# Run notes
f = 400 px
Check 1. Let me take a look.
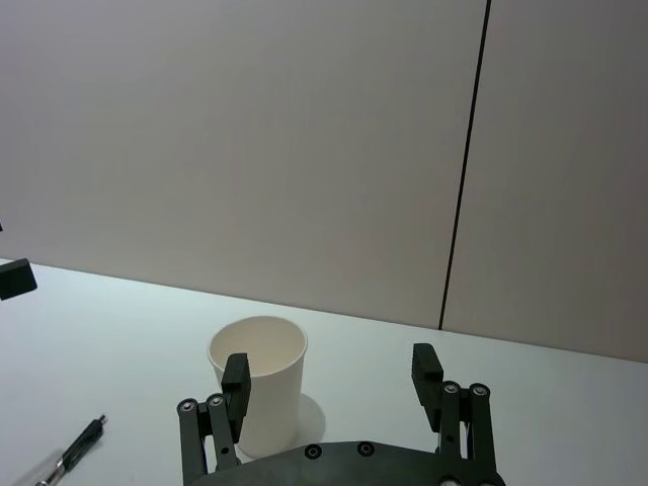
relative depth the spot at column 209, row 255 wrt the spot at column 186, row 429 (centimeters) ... 47.1
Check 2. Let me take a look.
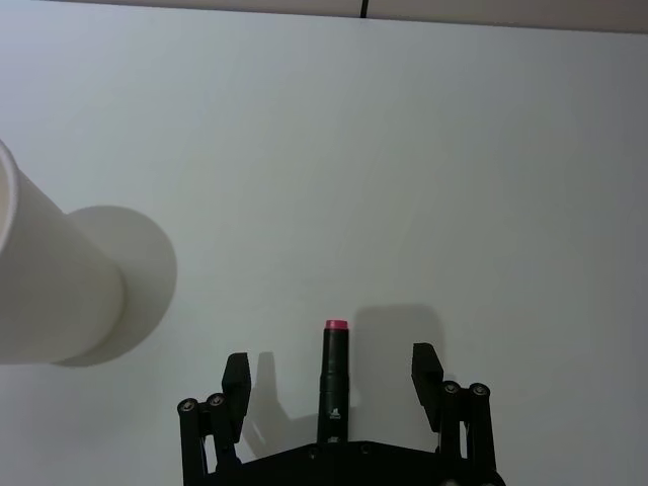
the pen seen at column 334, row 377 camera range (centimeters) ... 20.6
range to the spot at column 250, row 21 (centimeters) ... 28.4
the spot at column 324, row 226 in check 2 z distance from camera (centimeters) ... 24.4
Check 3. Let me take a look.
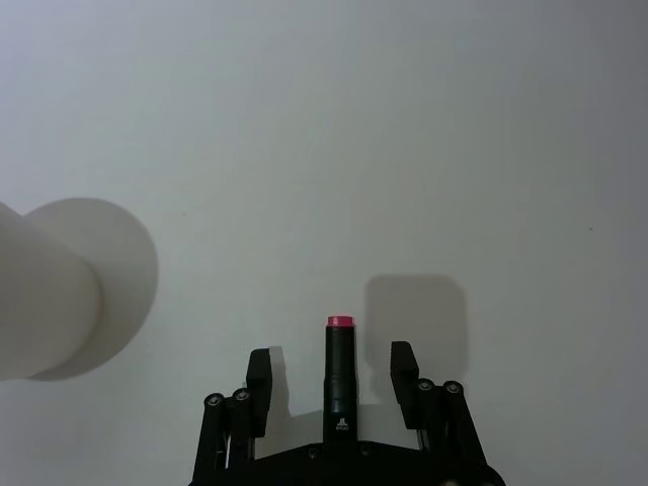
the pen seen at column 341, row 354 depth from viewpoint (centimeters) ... 18.4
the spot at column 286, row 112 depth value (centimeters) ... 23.0
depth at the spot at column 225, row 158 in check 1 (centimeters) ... 52.6
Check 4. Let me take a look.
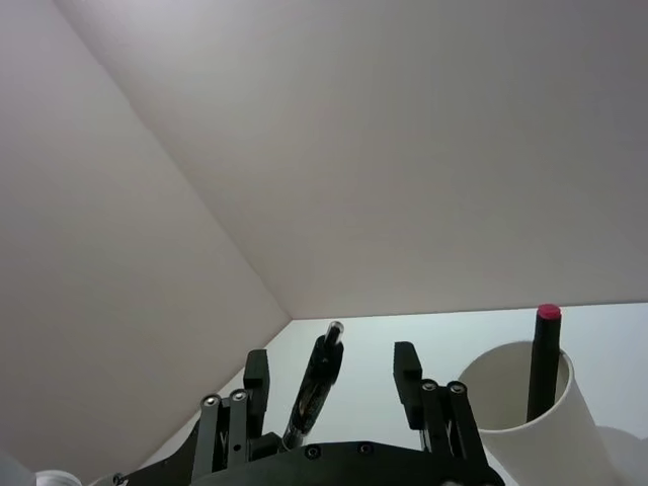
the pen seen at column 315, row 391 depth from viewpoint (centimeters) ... 15.8
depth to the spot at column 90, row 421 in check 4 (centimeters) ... 69.8
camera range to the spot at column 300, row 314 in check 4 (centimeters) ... 92.7
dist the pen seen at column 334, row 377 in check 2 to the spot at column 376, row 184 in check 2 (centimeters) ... 12.1
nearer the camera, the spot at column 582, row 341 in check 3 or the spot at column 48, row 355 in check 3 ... spot at column 48, row 355 in check 3
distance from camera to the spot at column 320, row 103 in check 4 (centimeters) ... 51.9
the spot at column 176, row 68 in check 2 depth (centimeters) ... 27.0
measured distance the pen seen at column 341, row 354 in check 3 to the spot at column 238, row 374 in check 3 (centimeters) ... 5.2
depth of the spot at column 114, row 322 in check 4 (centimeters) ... 73.7
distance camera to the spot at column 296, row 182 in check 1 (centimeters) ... 51.3
